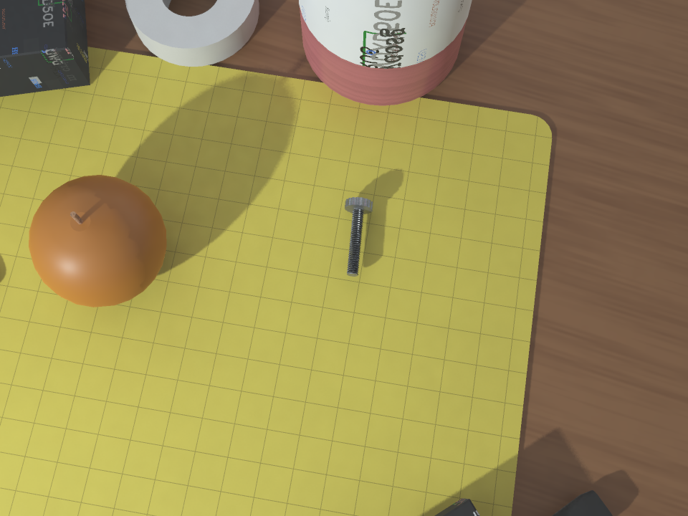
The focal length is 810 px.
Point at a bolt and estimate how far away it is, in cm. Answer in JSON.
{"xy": [356, 230], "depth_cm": 40.9}
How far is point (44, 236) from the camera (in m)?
0.362
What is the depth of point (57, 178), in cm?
42.7
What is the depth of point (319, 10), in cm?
37.7
